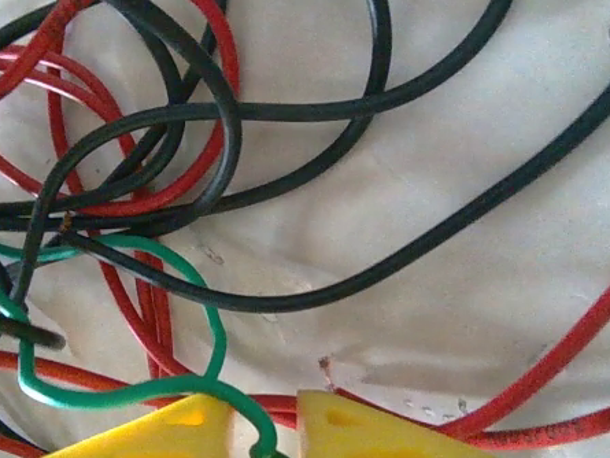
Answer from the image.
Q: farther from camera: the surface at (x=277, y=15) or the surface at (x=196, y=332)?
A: surface at (x=196, y=332)
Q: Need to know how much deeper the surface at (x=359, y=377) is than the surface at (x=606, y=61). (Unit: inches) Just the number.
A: 1.0
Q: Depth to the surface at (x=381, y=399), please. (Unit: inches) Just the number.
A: 4.3
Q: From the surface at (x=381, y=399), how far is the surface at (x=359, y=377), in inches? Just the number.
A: 0.2
